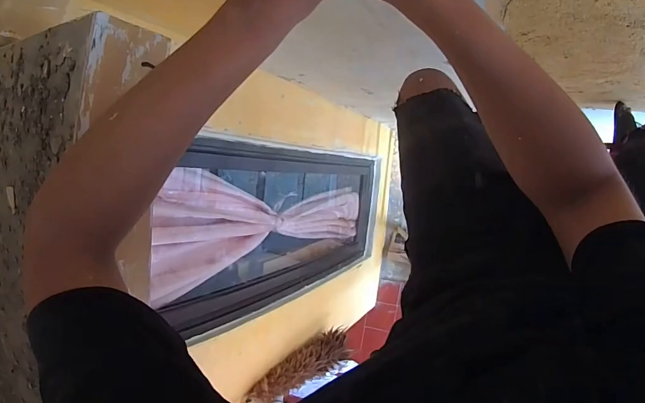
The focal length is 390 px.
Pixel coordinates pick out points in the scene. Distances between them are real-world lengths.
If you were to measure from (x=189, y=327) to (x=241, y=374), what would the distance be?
1.035 feet

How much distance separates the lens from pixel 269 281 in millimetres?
1467

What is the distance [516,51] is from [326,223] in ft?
5.655

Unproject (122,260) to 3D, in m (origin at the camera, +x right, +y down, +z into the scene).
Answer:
(-0.206, 0.070, 0.366)

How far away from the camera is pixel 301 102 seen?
1300 millimetres

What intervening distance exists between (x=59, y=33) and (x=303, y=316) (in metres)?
1.455

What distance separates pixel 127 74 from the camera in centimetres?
33.5

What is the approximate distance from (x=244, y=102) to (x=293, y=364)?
3.260ft

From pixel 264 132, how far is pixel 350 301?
1188 millimetres

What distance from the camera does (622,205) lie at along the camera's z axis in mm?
242

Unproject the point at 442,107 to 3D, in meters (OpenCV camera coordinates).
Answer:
(0.181, -0.133, 0.543)

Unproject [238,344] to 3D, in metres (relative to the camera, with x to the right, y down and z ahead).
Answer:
(-0.254, 0.465, 1.161)

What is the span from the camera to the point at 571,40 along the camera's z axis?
56.8 centimetres

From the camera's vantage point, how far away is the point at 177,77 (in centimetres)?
25.5

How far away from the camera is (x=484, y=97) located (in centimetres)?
29.3

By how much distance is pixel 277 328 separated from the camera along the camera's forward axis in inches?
54.36

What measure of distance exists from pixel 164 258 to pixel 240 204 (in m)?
0.352

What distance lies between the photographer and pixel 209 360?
102.1cm
